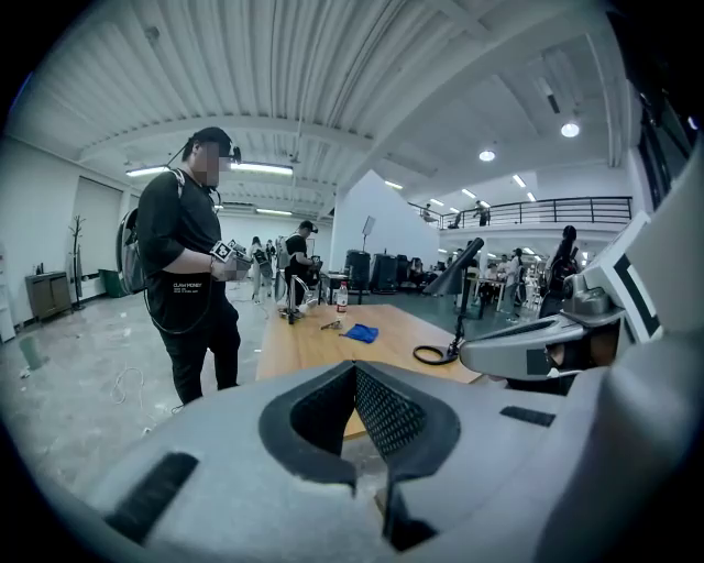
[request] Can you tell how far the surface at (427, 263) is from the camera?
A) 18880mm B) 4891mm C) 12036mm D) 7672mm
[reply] B)
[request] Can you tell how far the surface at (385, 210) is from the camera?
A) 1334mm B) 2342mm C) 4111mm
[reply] C)
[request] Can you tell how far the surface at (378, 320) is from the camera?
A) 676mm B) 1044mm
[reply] B)
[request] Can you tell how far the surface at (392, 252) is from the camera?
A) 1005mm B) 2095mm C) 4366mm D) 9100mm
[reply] C)
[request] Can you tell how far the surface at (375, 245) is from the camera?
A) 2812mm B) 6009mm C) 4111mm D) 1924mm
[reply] C)
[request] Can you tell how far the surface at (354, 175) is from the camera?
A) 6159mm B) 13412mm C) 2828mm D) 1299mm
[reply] C)
